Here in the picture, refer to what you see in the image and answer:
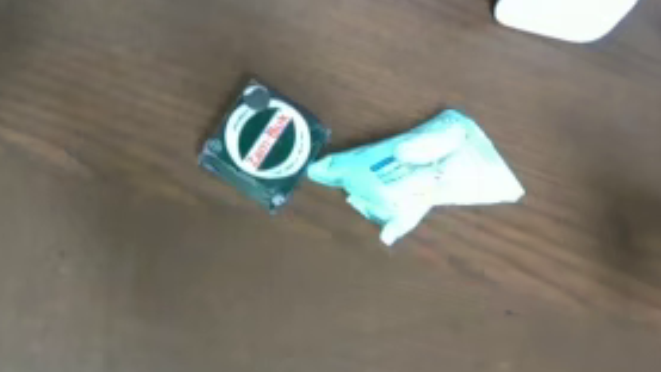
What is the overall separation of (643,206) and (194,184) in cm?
32.4

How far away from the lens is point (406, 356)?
508 millimetres

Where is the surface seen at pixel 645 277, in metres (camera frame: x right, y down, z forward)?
(0.215, 0.066, 0.583)

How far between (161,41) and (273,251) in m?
0.163

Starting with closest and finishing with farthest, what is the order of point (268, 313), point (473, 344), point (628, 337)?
point (268, 313)
point (473, 344)
point (628, 337)

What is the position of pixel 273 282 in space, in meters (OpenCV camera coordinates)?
(-0.038, 0.062, 0.496)

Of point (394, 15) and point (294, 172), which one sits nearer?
point (294, 172)

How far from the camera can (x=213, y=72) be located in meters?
0.531

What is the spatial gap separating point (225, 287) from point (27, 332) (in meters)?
0.126

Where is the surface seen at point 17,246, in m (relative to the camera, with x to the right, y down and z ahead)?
(-0.191, 0.036, 0.450)

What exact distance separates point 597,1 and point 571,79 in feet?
0.196

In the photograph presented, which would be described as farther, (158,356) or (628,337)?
(628,337)

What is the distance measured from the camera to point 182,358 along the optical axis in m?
0.461

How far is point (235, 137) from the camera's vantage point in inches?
19.41

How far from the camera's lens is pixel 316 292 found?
503 millimetres

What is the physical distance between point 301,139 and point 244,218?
0.204ft

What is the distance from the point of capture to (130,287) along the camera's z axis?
1.526 feet

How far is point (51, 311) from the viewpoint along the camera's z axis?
0.444 meters

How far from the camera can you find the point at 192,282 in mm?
479

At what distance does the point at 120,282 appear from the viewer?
464 millimetres

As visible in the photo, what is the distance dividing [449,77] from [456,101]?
1.9 centimetres

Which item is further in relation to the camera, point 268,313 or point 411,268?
point 411,268

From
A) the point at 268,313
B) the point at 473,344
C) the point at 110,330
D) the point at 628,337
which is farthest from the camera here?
the point at 628,337
